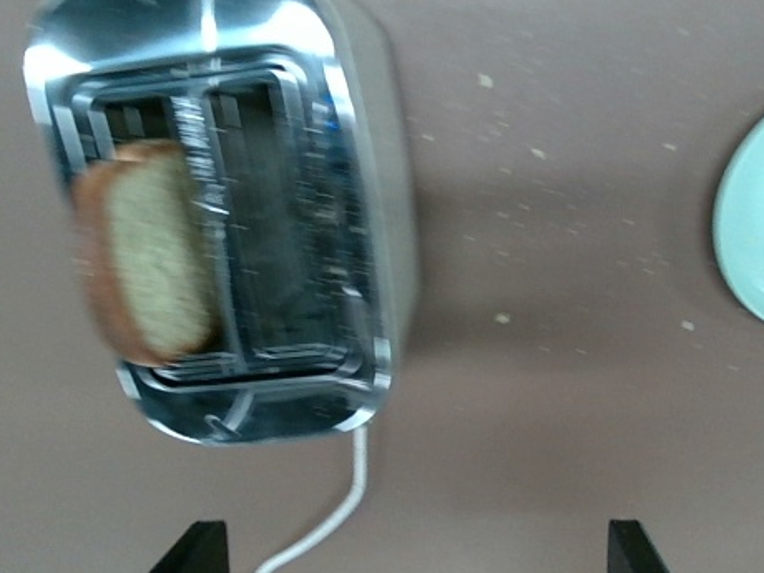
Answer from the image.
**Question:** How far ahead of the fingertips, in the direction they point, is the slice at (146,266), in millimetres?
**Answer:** About 143 millimetres, forward only.

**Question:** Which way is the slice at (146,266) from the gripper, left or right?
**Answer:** I'm going with left.

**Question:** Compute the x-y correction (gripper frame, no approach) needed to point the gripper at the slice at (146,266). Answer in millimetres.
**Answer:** It's 137 millimetres to the left and 62 millimetres up.

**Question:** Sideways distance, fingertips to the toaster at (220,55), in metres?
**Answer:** 0.099 metres to the left, approximately.

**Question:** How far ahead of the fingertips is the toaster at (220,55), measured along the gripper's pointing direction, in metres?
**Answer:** Looks like 0.141 metres.

